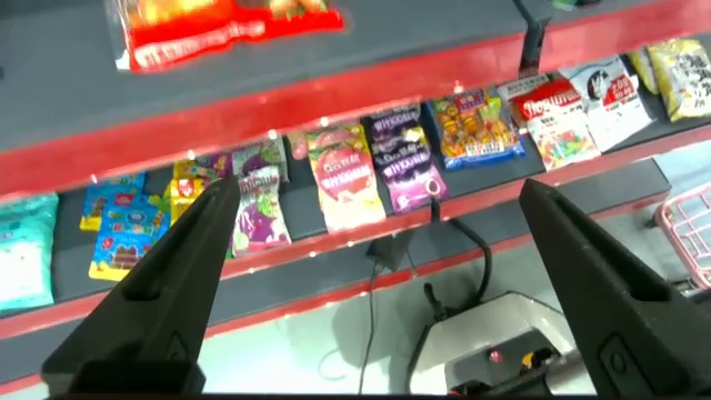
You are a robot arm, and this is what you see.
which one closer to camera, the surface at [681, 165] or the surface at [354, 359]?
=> the surface at [354, 359]
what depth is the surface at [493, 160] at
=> 70.0 centimetres
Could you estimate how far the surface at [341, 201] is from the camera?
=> 67.4 centimetres
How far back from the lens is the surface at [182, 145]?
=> 31.3 centimetres
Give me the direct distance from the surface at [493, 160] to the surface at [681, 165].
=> 103.7 centimetres
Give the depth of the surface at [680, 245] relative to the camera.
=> 107.9 centimetres
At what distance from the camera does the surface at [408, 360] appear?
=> 103.6 centimetres
